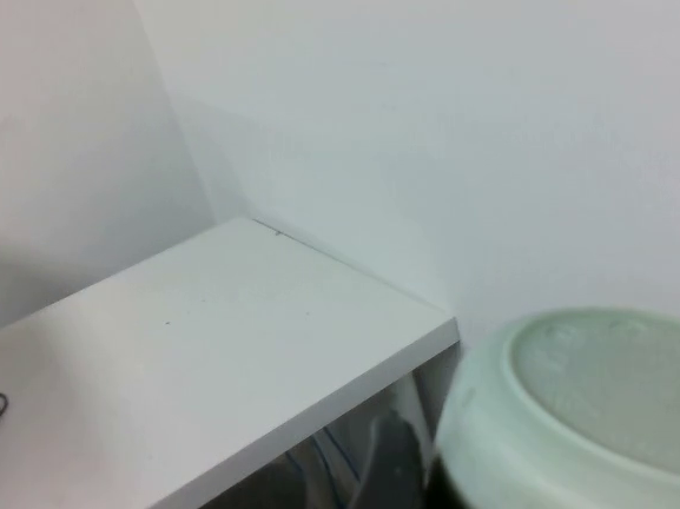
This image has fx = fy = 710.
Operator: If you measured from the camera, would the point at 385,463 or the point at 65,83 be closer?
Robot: the point at 385,463
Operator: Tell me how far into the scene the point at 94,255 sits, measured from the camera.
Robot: ~101.1 cm
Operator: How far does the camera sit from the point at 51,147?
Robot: ~93.7 cm
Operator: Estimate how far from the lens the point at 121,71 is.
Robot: ~94.3 cm
